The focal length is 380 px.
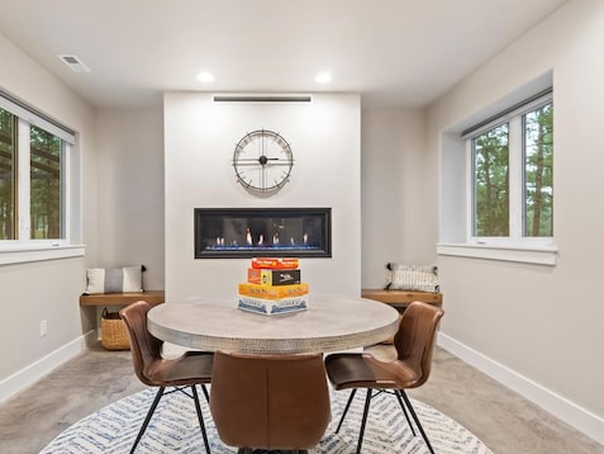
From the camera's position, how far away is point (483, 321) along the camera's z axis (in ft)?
10.5

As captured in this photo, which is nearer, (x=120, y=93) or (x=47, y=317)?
(x=47, y=317)

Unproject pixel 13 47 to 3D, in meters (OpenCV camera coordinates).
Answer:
(-2.03, -1.26, 2.55)

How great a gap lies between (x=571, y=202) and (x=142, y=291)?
3659 mm

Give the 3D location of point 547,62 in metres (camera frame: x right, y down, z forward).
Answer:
(1.53, -1.03, 2.55)

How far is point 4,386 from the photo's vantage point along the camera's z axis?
7.71 ft

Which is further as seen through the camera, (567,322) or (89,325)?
(89,325)

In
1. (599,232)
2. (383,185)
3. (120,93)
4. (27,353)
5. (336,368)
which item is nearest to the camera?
(336,368)

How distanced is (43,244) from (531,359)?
383 centimetres

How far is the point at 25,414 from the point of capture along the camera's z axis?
2.18 meters

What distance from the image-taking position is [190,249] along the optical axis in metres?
3.52

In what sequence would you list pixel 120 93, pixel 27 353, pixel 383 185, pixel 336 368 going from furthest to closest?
pixel 383 185
pixel 120 93
pixel 27 353
pixel 336 368

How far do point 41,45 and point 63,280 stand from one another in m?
1.89

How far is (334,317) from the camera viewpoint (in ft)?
5.39

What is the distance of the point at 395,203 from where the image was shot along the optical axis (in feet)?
14.2

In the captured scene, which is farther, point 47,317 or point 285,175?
point 285,175

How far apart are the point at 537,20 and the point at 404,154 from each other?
1.88 meters

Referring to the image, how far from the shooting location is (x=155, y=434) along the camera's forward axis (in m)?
1.99

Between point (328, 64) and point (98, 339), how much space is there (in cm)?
347

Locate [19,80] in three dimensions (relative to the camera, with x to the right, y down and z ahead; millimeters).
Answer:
(-2043, -1056, 2621)

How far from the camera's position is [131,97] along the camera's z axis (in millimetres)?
3656

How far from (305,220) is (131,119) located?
2214 millimetres

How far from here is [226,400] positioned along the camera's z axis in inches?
48.4
